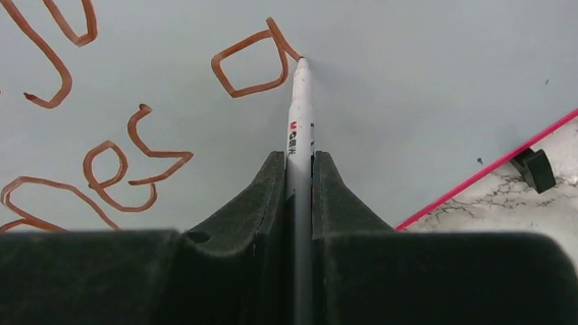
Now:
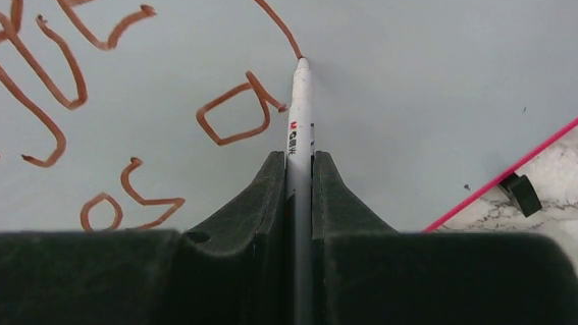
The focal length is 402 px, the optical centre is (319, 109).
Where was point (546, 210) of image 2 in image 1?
[558, 187]
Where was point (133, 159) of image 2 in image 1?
[141, 106]
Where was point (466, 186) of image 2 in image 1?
[479, 160]
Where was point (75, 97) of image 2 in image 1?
[84, 32]
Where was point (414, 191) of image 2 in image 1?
[427, 159]
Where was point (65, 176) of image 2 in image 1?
[69, 120]
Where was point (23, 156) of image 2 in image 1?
[26, 94]
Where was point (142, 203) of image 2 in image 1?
[148, 154]
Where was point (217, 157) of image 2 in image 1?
[230, 110]
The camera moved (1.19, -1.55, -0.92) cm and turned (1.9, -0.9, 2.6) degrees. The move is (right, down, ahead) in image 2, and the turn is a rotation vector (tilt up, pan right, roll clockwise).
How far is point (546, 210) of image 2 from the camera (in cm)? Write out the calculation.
Match in image 1: (558, 187)
Lens distortion: small
Without the rotation = (558, 187) rotated by (-1.9, 0.9, -2.6) degrees = (572, 190)
Disparity in x = 572 - 546 = 26 px
Pixels from centre = 572 - 319 = 253 px
Depth = (focal length * move right - pixels from centre * move ahead) / disparity = (402 * 1.19 - 253 * (-0.92)) / 26 = (478.38 - (-232.76)) / 26 = 711.14 / 26 = 27.4 cm
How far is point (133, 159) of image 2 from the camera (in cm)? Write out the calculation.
Match in image 1: (141, 106)
Lens distortion: small
Without the rotation = (141, 106) rotated by (-1.9, 0.9, -2.6) degrees = (149, 127)
Disparity in y = 127 - 159 = -32 px
Pixels from centre = 127 - 109 = 18 px
Depth = (focal length * move down - pixels from centre * move ahead) / disparity = (402 * (-1.55) - 18 * (-0.92)) / (-32) = (-623.1 - (-16.56)) / (-32) = -606.54 / (-32) = 19.0 cm
